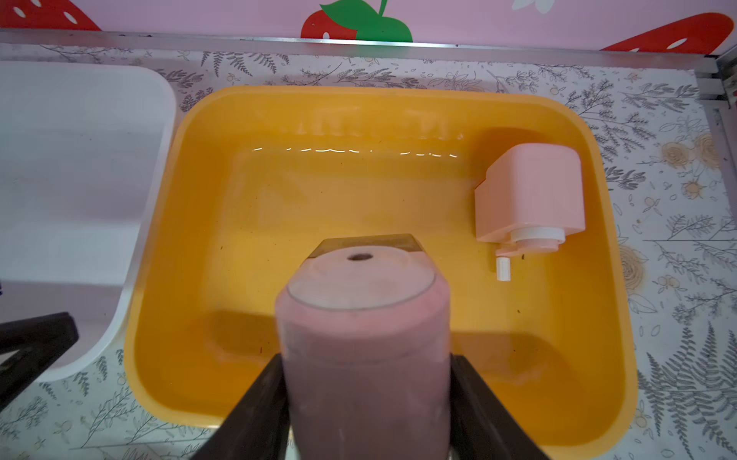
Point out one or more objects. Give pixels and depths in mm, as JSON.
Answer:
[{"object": "orange storage box", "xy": [160, 246], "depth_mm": 207}, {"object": "pale pink pencil sharpener", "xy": [361, 315], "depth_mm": 75}]

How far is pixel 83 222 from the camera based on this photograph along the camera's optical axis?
0.284 m

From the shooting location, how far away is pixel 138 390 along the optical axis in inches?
7.00

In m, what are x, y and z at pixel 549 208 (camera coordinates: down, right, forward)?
(-0.012, 0.135, 0.188)

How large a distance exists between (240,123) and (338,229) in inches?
5.55

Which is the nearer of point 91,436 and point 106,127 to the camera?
point 91,436

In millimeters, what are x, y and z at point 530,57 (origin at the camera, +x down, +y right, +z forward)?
(-197, 210, 325)

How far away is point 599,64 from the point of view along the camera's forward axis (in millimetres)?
324

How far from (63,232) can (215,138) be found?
202mm

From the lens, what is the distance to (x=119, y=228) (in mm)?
281

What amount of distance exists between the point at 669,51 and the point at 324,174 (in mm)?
462

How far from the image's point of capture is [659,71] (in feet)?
1.006

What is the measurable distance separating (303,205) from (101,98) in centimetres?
23.3

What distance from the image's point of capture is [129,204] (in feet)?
0.942

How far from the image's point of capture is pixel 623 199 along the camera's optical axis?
0.271 metres

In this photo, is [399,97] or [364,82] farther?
[364,82]

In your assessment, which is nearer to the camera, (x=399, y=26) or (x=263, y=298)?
(x=263, y=298)

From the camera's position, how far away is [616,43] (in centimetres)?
32.6
